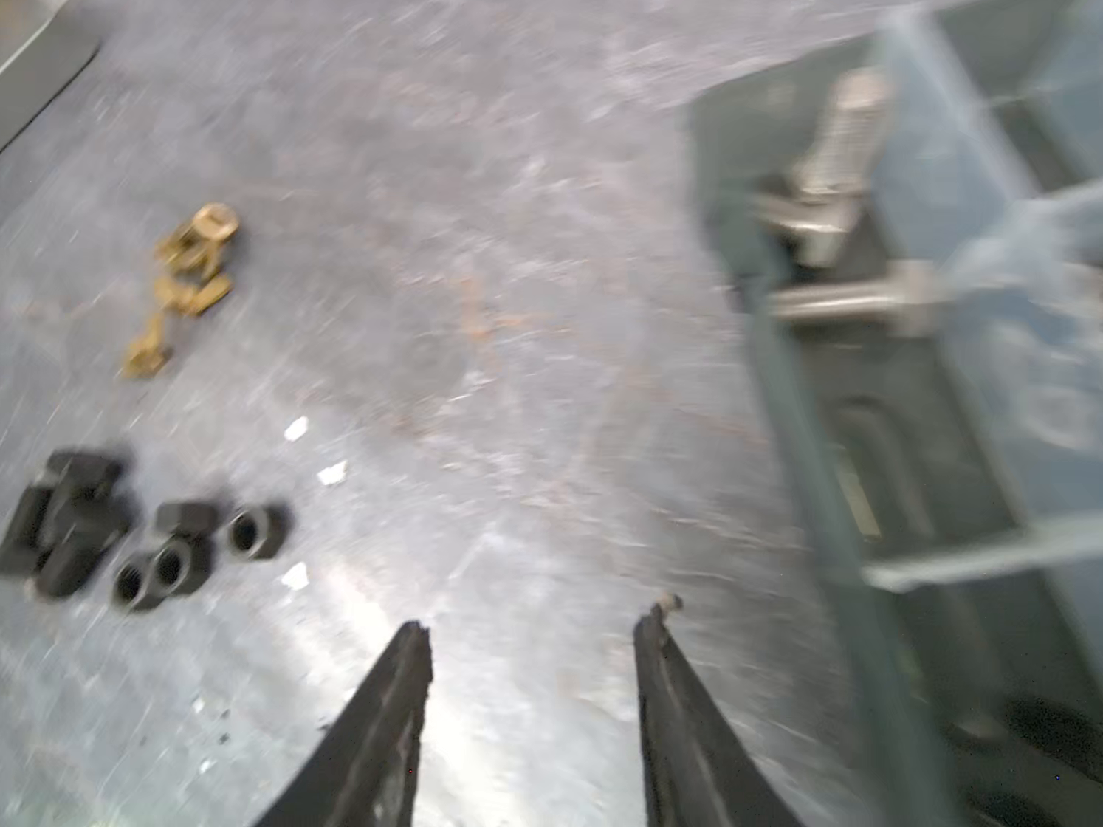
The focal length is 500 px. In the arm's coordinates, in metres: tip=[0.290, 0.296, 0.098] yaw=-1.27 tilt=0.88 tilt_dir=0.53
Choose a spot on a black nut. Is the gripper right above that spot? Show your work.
Black nut: pixel (254, 529)
Spot straight below the gripper: (584, 627)
Error right in the picture ≈ -0.142 m
Error up in the picture ≈ 0.032 m
Picture right, in the arm's axes = (cos(yaw), sin(yaw)) = (cos(-1.27), sin(-1.27)) = (0.296, -0.955)
Picture up, in the arm's axes = (-sin(yaw), cos(yaw)) = (0.955, 0.296)
Move = error right * picture right + error up * picture up = -0.142 * (0.296, -0.955) + 0.032 * (0.955, 0.296) = (-0.011, 0.145) m
New position = tip + move = (0.290, 0.296) + (-0.011, 0.145) = (0.279, 0.441) m
Length of the move = sqrt((-0.011)^2 + 0.145^2) = 0.145 m
Lined up (within 0.02 m)? 0.145 >= 0.02, so no
